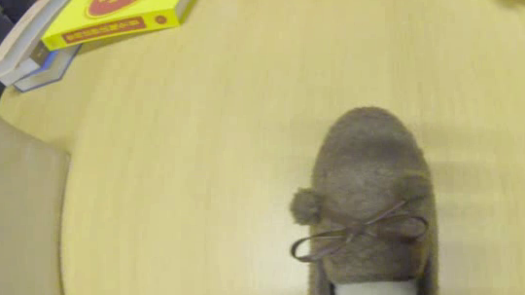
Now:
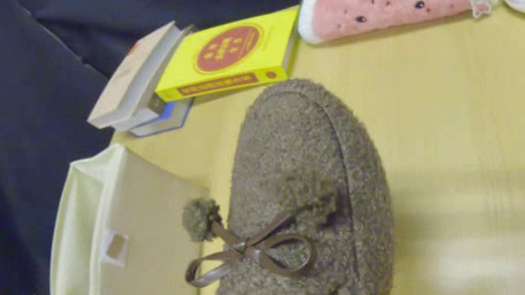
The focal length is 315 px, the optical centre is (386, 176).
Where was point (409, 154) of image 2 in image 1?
[300, 124]
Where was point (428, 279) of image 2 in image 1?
hidden
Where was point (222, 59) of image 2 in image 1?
[115, 2]
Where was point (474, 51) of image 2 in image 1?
[404, 11]
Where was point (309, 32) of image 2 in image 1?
out of view
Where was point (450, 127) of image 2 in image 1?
[358, 93]
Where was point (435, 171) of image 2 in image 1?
hidden
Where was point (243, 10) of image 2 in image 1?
out of view
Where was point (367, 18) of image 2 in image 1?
out of view
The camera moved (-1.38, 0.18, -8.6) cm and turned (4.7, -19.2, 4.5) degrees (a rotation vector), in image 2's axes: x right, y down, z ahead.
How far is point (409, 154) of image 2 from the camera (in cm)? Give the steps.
Match in image 1: (300, 124)
Lens distortion: too large to triangulate
Depth by eye ~ 36.3 cm
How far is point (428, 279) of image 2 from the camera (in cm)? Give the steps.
Match in image 1: hidden, so can't triangulate
Depth by eye ~ 29.3 cm
